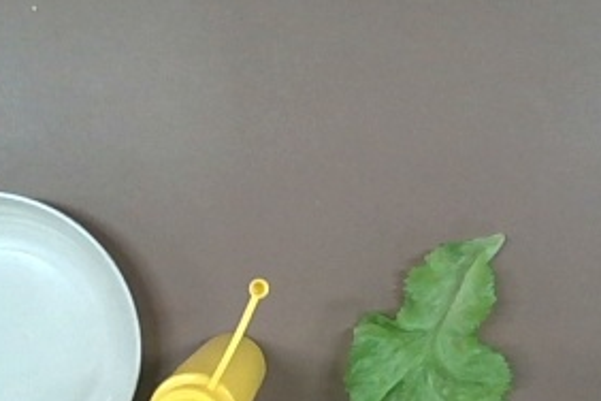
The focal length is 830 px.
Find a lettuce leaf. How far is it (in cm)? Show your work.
Pixel: (435, 359)
Edges: (348, 357), (495, 348)
Size in the image = √((495 - 348)² + (357 - 348)²) = 147 px
Actual size ≈ 9.7 cm
Distance from the camera = focal length · actual size / size in the image = 830 · 9.7 / 147 = 54.8 cm
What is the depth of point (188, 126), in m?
0.546
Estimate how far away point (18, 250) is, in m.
0.554
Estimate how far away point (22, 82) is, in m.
0.543
